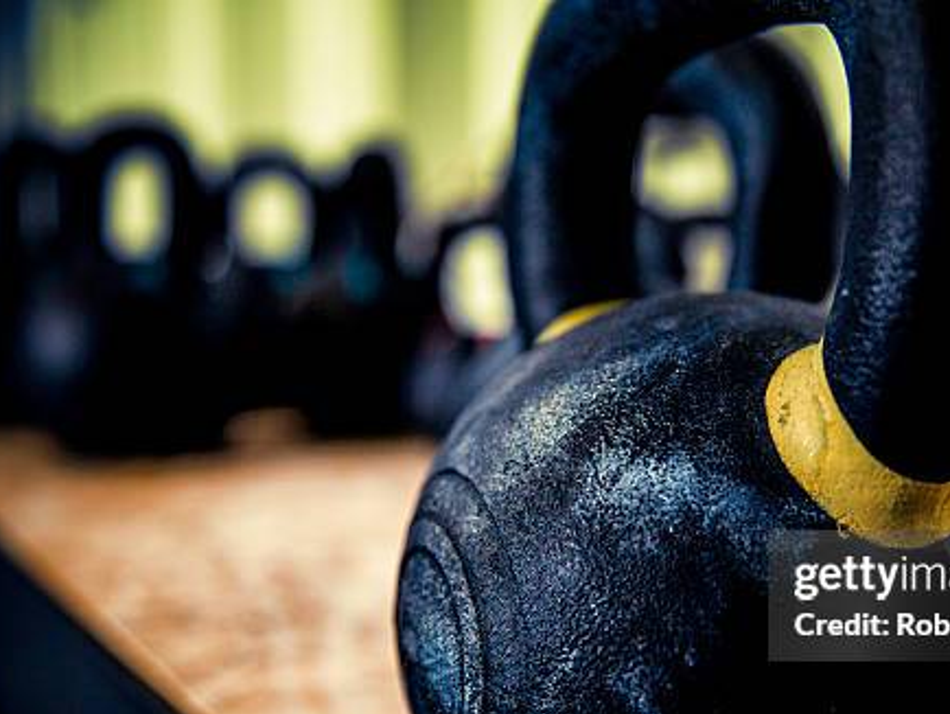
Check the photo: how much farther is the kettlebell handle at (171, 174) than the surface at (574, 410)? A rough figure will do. 1052 mm
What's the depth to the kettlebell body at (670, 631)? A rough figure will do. 508 mm
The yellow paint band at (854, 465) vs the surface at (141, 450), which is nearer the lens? The yellow paint band at (854, 465)
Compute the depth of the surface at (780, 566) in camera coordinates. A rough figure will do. 507 mm
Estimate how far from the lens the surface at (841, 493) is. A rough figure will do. 504 mm
